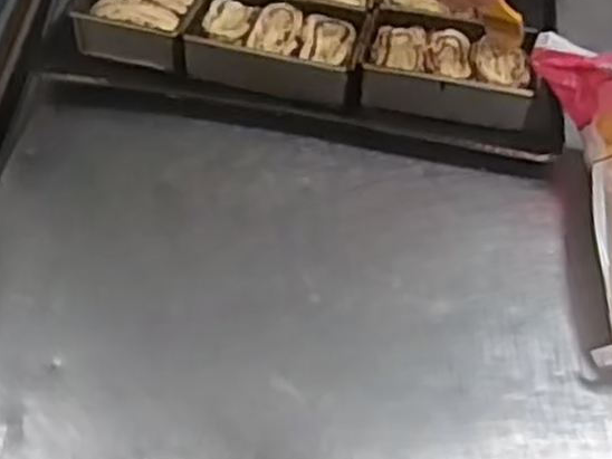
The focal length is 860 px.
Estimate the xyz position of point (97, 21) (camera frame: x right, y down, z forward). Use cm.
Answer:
(-23.1, -23.1, 94.0)

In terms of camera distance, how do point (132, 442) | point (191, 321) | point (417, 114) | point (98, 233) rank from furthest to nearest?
point (417, 114) → point (98, 233) → point (191, 321) → point (132, 442)

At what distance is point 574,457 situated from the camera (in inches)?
26.87

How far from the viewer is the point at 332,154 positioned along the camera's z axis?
0.916 meters

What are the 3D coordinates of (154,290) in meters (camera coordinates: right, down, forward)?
(-0.135, 0.053, 0.778)

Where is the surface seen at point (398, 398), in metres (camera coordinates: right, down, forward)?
(0.075, 0.136, 0.719)

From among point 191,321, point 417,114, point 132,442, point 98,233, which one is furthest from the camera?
point 417,114

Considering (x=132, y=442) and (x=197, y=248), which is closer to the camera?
(x=132, y=442)

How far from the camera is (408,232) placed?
0.838m

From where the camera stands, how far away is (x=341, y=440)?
67.8 cm

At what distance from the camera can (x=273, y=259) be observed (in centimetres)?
81.1

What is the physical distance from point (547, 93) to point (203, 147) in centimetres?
37.3

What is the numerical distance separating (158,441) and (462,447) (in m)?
0.235

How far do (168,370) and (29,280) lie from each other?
16.0cm

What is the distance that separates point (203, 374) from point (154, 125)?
1.052 feet

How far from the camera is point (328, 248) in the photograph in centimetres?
82.2

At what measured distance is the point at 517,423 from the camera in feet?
2.326

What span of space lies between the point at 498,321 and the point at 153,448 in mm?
315

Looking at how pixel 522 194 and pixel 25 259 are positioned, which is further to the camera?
pixel 522 194

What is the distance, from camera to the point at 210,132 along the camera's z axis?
92.8 centimetres

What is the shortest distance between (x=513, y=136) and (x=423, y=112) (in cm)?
10.0

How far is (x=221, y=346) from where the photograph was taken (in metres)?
0.738
